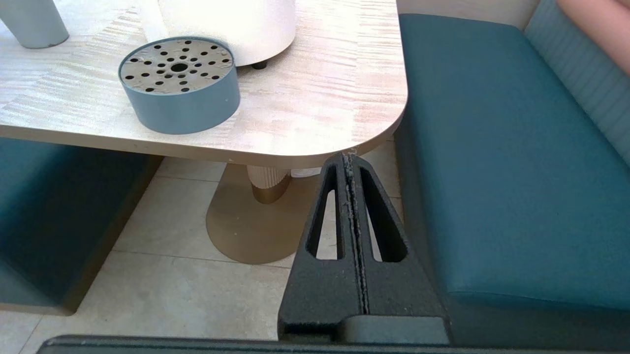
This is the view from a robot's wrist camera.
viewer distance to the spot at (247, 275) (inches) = 37.9
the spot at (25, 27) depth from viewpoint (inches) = 17.3
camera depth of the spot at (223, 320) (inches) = 34.7
